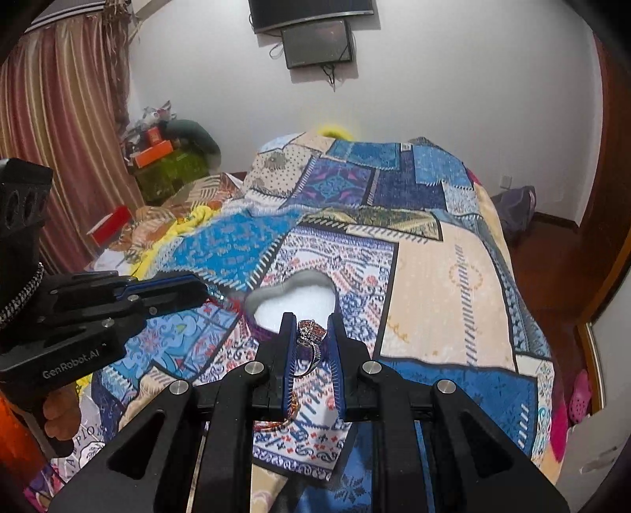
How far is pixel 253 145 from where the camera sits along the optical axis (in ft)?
5.318

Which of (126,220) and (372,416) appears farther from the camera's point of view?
(126,220)

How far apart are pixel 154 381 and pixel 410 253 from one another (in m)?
0.380

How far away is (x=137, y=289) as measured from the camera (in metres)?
0.118

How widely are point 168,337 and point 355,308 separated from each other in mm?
234

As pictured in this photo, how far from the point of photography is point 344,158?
2.525 feet

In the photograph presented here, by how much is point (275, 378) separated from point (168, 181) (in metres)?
1.773

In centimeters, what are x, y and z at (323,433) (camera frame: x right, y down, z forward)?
(1.3, 13.5, 15.6)

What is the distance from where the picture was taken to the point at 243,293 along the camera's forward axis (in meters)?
0.315

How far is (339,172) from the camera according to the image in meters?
0.685

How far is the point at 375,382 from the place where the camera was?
0.070 meters

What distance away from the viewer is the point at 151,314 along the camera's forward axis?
11.3 cm

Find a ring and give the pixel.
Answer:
[312, 336]

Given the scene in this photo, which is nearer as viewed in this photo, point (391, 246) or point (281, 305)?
point (281, 305)

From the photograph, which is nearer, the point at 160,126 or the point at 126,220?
the point at 126,220

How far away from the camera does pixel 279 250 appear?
368mm

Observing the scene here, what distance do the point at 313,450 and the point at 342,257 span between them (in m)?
0.254

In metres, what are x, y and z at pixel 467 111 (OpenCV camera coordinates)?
(0.972, -0.900, 1.027)
